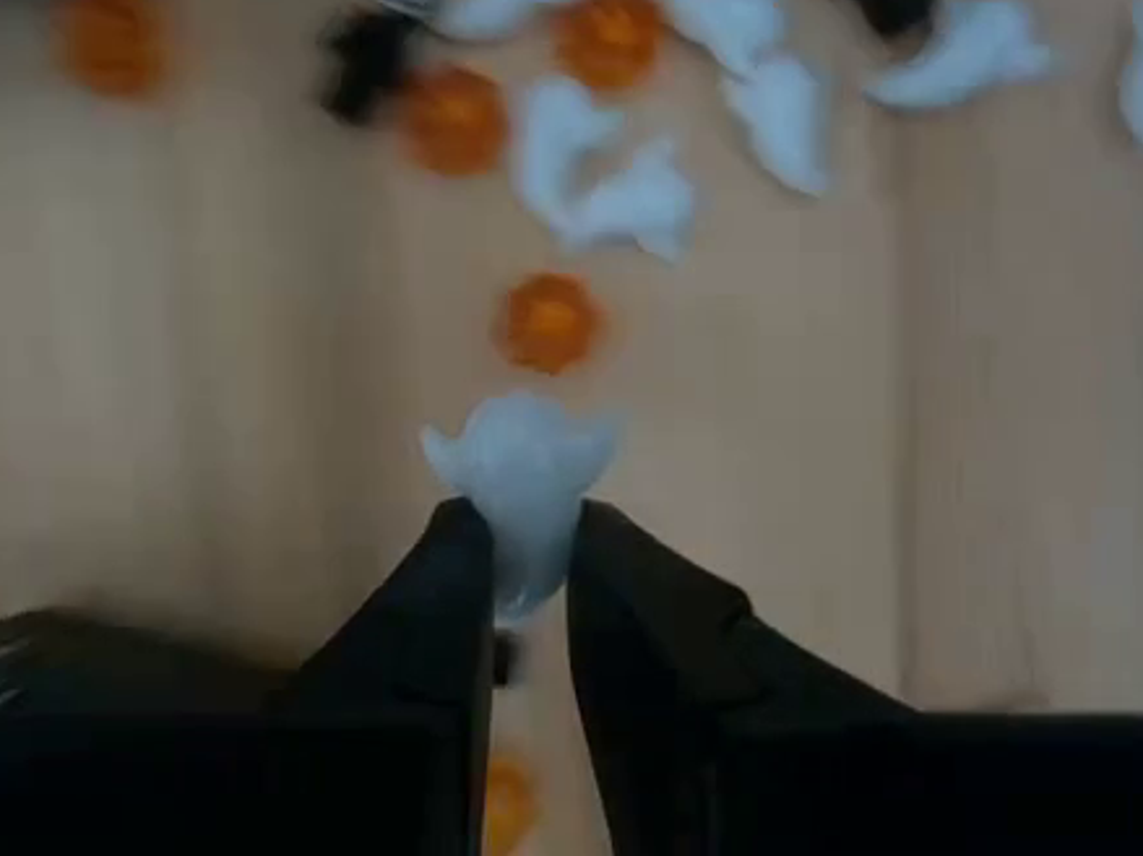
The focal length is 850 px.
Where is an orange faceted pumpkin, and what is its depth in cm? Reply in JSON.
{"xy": [451, 100], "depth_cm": 18.0}
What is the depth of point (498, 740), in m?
0.209
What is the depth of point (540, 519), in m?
0.101
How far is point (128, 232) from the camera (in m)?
0.192
